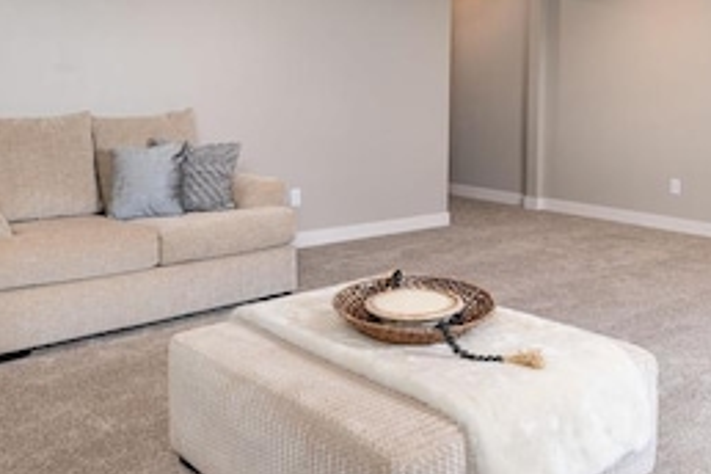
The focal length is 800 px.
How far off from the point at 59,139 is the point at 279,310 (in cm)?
212

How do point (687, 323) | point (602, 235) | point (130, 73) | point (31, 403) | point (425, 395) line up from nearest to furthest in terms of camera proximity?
point (425, 395) < point (31, 403) < point (687, 323) < point (130, 73) < point (602, 235)

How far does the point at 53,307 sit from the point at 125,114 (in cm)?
157

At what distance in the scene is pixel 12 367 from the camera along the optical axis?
344 centimetres

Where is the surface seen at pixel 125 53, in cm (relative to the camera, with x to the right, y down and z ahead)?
(-135, -110, 467)

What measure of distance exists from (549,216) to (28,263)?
15.1 feet

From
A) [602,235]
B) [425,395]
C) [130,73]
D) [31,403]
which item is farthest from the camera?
[602,235]

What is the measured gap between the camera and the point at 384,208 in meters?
6.17

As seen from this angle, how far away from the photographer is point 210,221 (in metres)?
4.01

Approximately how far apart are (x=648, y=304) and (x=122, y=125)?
2980 mm

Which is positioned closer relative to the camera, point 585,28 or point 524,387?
point 524,387

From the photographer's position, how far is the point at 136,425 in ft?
9.53

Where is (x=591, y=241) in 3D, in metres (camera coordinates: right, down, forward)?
(1.72, 0.00, 5.85)

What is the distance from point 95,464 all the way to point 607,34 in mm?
5396

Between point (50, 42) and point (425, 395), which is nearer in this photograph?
point (425, 395)

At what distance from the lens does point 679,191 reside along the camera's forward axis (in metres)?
6.22

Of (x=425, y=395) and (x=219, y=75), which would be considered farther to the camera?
(x=219, y=75)

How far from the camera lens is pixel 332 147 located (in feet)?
18.9

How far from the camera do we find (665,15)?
19.9ft

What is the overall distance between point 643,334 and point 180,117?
2.74m

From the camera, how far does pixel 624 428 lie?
7.24 ft

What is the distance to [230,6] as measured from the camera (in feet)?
16.5

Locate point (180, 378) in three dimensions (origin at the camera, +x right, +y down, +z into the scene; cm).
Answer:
(-51, 40, 251)
